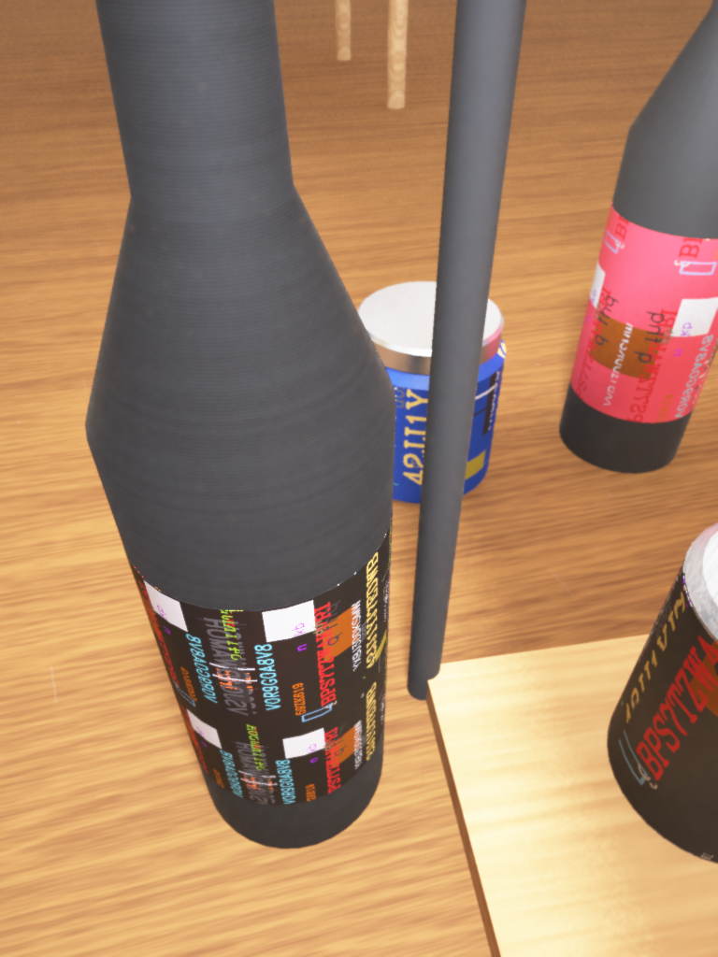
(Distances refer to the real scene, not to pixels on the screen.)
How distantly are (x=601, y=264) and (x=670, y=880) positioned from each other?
29.4 centimetres

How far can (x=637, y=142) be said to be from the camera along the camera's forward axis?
32.9 cm

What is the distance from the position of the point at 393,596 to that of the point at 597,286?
207mm

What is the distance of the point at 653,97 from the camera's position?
12.86 inches

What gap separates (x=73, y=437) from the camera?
46.0 centimetres

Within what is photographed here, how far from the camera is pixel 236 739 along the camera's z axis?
0.692ft

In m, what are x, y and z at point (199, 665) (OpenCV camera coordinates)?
(-0.044, 0.051, 0.187)

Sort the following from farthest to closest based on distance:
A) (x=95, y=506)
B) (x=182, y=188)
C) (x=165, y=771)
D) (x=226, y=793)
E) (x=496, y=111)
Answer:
(x=95, y=506) > (x=165, y=771) > (x=226, y=793) > (x=496, y=111) > (x=182, y=188)

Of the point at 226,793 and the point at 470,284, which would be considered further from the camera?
the point at 226,793

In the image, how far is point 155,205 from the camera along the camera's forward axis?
12.5 centimetres

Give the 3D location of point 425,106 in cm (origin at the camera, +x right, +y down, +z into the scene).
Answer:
(10.7, -59.6, 109.4)

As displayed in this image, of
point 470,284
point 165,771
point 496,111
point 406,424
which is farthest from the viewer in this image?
point 406,424

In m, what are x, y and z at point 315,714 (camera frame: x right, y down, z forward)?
(-0.013, 0.071, 0.205)

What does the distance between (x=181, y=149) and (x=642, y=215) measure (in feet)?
0.95

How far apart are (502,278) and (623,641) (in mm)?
412

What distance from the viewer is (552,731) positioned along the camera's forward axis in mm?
284

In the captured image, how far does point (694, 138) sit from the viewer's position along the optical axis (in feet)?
1.01

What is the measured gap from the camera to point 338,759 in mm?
231

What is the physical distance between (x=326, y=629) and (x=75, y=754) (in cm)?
18.0

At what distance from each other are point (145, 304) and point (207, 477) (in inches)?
1.41

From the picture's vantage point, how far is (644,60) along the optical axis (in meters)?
1.34

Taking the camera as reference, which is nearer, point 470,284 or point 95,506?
point 470,284
